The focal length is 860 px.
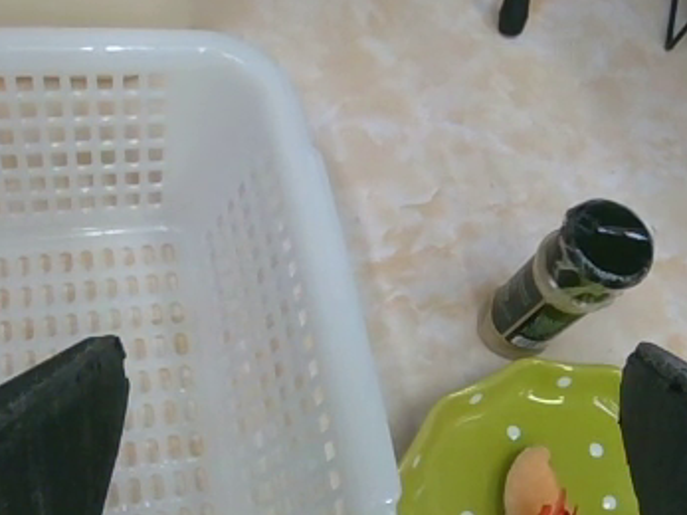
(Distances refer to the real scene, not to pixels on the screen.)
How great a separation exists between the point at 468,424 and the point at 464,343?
48 mm

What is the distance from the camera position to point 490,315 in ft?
1.422

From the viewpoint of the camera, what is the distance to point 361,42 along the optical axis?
1.691ft

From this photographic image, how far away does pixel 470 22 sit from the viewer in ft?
1.785

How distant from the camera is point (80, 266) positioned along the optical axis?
406 mm

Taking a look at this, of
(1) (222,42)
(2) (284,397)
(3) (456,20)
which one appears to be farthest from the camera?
(3) (456,20)

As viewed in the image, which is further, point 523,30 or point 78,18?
point 523,30

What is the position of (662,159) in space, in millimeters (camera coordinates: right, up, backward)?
(199, 61, -527)

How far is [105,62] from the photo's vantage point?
34.3 cm

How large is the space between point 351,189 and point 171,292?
4.56 inches

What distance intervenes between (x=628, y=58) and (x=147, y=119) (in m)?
0.342

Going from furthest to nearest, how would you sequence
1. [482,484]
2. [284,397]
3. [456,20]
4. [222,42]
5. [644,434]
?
[456,20], [482,484], [222,42], [284,397], [644,434]

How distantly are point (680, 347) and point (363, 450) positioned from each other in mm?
251

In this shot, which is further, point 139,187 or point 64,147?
point 139,187

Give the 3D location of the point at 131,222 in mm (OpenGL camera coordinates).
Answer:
(-102, 17, -417)

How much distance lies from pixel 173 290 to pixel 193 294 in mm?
11

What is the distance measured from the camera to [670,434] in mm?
123

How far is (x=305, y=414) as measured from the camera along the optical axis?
31.5cm

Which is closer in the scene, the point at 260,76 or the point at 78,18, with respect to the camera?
the point at 260,76

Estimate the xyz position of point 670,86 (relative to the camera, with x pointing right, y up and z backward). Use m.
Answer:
(0.216, 0.113, -0.559)

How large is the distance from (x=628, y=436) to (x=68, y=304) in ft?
1.011

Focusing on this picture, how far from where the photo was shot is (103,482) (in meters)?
0.141

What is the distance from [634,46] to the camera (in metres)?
0.569
